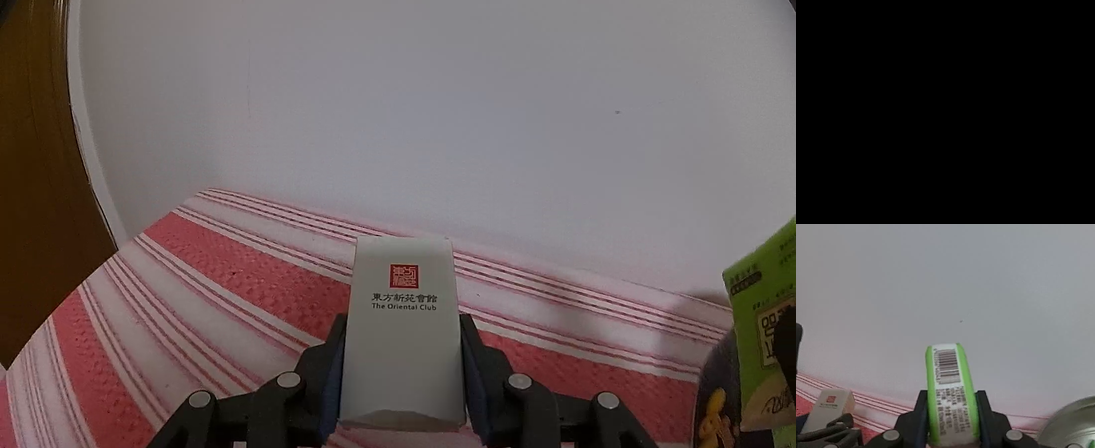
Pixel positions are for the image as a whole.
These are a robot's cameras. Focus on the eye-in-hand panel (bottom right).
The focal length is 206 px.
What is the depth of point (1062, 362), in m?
0.306
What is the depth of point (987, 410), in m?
0.097
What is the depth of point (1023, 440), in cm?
7.1
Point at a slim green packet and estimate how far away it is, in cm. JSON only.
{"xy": [950, 378], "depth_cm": 11.3}
